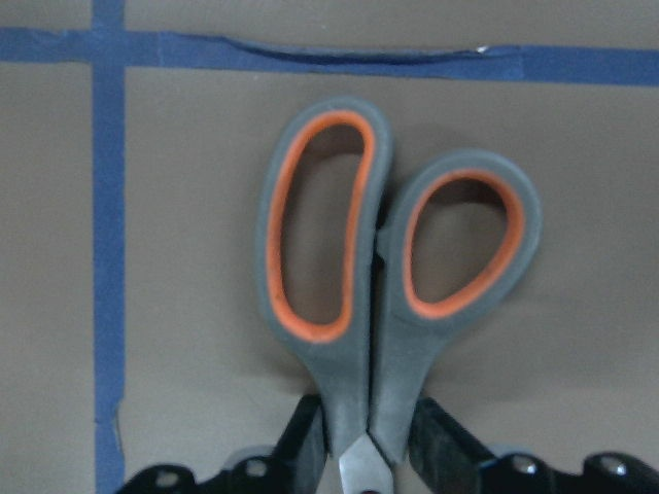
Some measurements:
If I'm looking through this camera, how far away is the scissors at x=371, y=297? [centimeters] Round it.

14 centimeters

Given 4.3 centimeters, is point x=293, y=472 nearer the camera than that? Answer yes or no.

no

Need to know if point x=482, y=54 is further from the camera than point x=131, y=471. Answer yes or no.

no

